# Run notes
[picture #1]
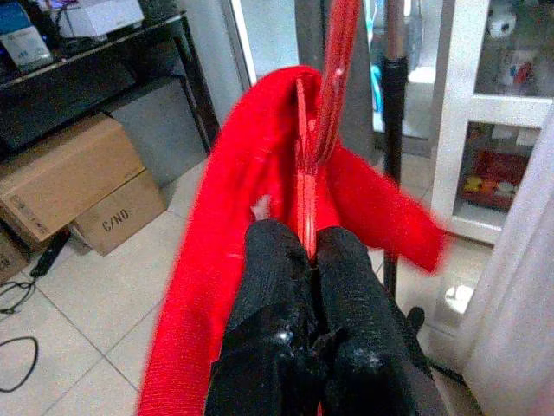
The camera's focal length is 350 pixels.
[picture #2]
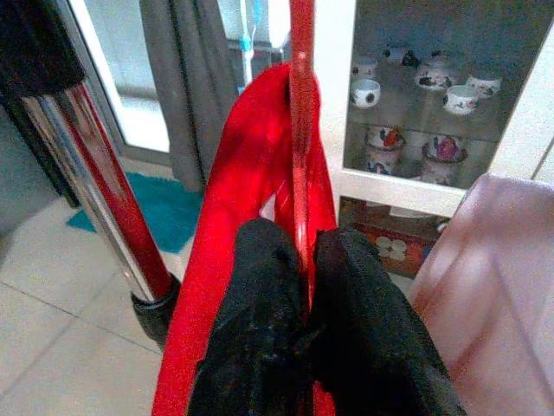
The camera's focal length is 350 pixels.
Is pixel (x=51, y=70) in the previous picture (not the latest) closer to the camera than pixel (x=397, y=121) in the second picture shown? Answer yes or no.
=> No.
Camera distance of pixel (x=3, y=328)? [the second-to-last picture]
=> About 119.6 centimeters.
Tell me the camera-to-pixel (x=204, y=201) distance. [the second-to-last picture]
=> About 15.9 centimeters.
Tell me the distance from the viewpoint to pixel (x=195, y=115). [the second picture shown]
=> About 101.8 centimeters.
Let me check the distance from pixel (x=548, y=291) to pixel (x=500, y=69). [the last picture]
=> About 47.2 centimeters.
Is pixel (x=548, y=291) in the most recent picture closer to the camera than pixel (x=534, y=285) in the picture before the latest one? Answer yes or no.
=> Yes.
